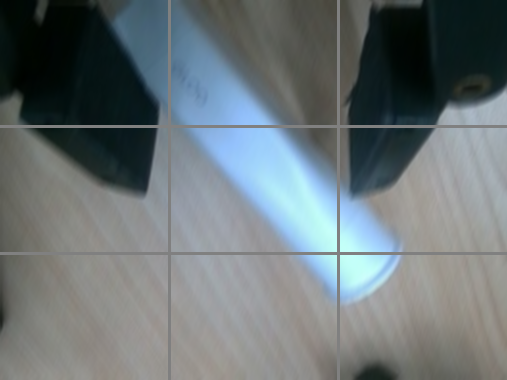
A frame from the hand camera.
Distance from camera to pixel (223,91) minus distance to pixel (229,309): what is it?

-5.0 centimetres

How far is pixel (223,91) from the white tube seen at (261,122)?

1.2 centimetres

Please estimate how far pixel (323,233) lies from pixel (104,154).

5.7 centimetres

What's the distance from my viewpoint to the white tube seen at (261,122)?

10.2 centimetres

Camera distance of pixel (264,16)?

10.4 centimetres

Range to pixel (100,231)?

14.1 centimetres

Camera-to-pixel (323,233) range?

10.8 centimetres

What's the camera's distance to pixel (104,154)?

8.0 centimetres

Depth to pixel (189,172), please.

12.7 centimetres

